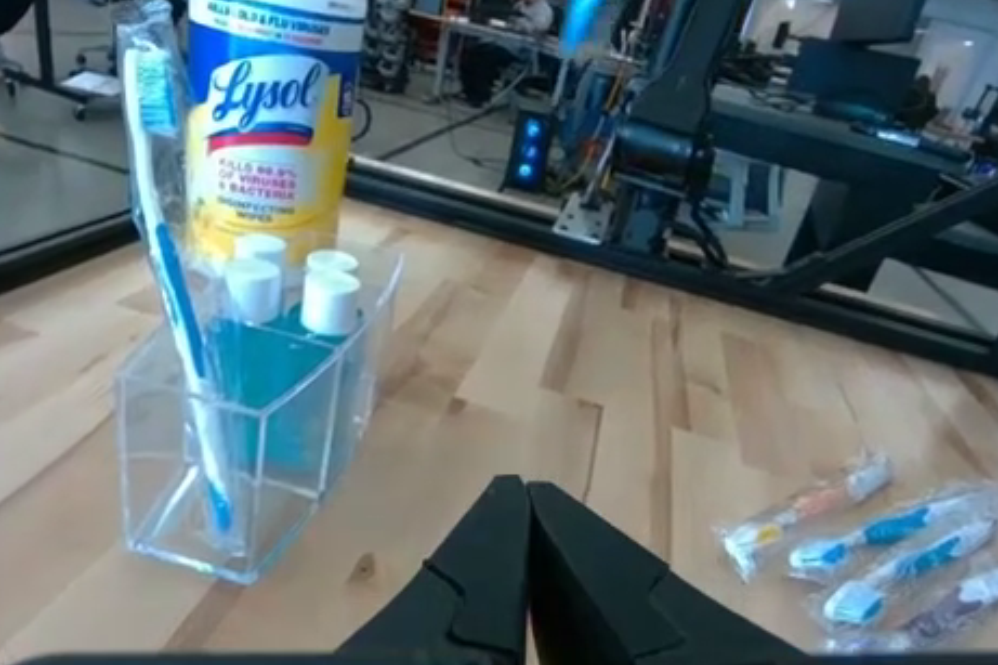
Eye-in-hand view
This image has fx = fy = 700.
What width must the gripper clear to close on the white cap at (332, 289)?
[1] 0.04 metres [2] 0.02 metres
[2]

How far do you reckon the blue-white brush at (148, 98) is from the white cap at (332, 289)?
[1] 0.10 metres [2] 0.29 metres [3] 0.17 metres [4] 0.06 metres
[1]

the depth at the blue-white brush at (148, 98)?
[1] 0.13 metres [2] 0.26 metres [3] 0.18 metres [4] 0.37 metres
[2]

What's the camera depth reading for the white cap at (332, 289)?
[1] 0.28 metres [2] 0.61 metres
[1]

